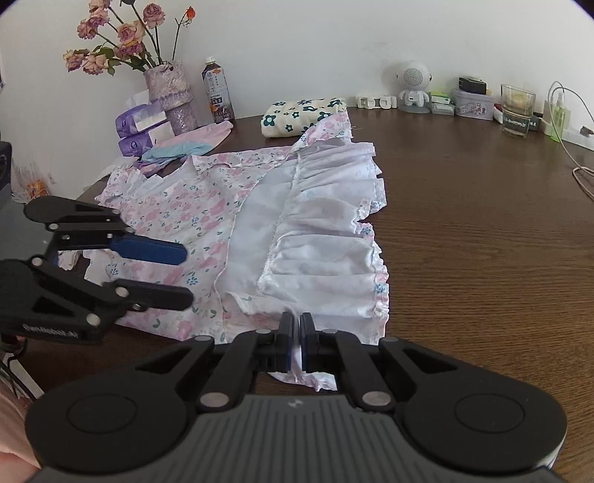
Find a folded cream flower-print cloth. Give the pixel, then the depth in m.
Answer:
(297, 114), 0.480 m

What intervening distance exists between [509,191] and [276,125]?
1.370ft

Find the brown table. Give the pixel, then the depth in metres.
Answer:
[483, 223], 0.239 metres

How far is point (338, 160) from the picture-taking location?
35.2cm

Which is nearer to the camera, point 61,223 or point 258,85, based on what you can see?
point 61,223

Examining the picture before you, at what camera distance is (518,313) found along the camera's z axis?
0.517ft

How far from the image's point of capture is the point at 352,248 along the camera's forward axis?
226 millimetres

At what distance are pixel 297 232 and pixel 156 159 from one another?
476 millimetres

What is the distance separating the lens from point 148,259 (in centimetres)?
18.0

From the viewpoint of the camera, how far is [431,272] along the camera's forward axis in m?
0.206

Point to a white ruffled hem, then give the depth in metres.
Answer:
(319, 237), 0.243 metres

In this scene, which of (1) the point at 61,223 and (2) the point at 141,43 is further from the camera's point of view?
(2) the point at 141,43

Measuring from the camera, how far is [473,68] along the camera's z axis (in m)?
0.486

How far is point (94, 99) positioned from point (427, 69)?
1.222 meters

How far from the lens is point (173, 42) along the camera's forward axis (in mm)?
609

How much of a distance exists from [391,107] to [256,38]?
412 mm

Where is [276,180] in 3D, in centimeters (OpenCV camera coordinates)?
(-2.7, -9.4, 35.6)

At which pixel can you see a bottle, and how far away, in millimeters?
(217, 92), 661 millimeters

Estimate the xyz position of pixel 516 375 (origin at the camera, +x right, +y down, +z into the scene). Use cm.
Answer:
(14.4, 8.1, 12.5)

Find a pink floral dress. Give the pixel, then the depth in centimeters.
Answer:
[193, 207], 34.8 centimeters

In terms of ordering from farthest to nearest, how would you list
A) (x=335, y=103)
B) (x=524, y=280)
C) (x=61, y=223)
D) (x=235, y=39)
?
(x=235, y=39) → (x=335, y=103) → (x=524, y=280) → (x=61, y=223)

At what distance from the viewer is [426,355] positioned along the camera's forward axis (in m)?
0.075

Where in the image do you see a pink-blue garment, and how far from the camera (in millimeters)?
(189,145), 549 millimeters
